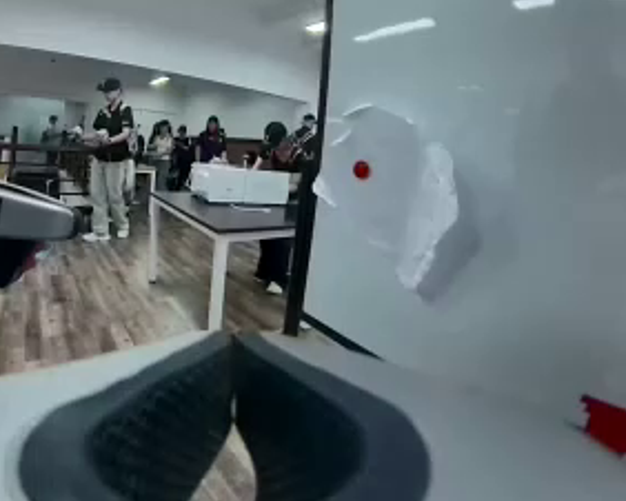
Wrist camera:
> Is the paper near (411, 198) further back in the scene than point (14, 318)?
no
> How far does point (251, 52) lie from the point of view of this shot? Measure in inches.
172 in
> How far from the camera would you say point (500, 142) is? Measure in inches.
16 in
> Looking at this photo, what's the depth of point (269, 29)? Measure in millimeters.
4377 mm
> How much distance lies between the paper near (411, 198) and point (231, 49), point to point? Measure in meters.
4.75 m
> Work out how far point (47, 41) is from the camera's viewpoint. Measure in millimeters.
2464 mm
